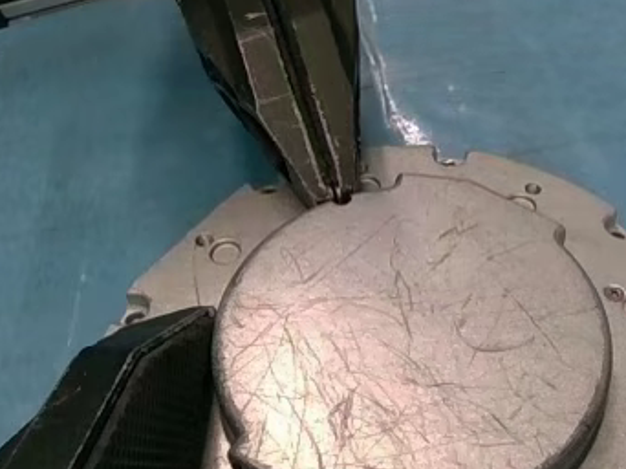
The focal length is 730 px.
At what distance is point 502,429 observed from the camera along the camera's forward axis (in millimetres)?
83

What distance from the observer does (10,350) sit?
0.167 metres

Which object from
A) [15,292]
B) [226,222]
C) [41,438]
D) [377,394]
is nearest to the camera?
[41,438]

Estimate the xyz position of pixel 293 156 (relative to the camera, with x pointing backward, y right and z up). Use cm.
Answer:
(-12.2, -0.3, 1.3)

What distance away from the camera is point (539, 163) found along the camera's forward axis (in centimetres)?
18.5

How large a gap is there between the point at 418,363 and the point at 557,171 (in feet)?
0.357

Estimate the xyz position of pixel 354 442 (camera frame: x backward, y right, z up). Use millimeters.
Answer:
(-84, 5, -25)

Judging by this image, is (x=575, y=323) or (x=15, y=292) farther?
(x=15, y=292)

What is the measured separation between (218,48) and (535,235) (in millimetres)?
65

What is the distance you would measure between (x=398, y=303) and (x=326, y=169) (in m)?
0.033

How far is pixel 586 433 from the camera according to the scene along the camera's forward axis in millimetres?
83

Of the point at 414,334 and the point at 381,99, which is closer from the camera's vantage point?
the point at 414,334

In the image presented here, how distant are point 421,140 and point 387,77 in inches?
1.20

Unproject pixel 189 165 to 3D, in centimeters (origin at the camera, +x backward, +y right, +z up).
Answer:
(-20.0, -3.3, 1.8)

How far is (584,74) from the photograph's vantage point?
0.208m

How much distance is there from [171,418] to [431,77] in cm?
15.6

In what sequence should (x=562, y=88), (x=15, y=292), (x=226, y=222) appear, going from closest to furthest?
(x=226, y=222) < (x=15, y=292) < (x=562, y=88)

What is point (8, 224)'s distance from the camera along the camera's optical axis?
0.195 m

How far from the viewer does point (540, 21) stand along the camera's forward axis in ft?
0.750

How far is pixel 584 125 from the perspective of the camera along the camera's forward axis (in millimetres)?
193

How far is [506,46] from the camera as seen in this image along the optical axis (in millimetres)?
220

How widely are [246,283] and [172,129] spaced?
0.117 meters

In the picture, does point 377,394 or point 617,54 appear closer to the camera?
point 377,394
